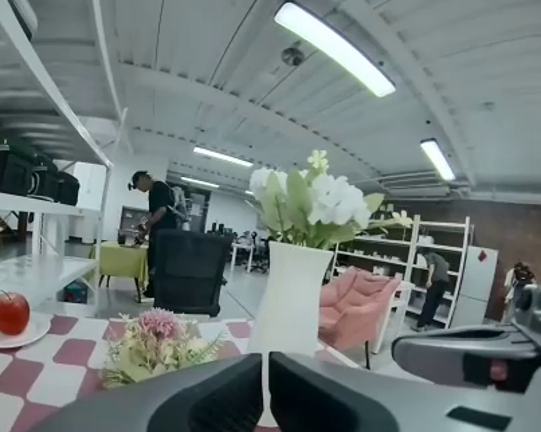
[request] Quick sanity check: the spot at pixel (371, 152) more than 1 m out from the camera? Format: JSON
[reply] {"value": true}
[request] I want to know how far the spot at pixel (355, 83) is from the camera. I need it in m. Roughly is fine. Format: JSON
[reply] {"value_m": 2.1}
[request] What's the camera depth reading for the spot at pixel (240, 142)? I need it in m. Roughly is fine. Format: JSON
[reply] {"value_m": 4.1}
[request] The spot at pixel (384, 130) is how far from the camera? I need it in m. Roughly is fine. Format: JSON
[reply] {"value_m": 2.8}
